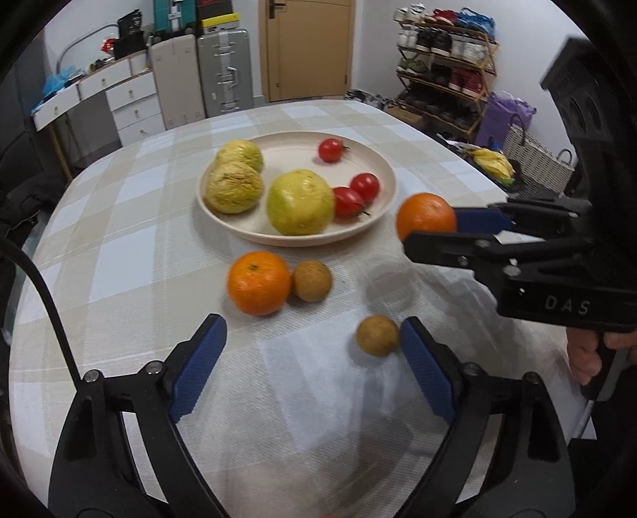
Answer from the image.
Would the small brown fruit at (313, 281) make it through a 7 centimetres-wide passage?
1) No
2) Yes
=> 2)
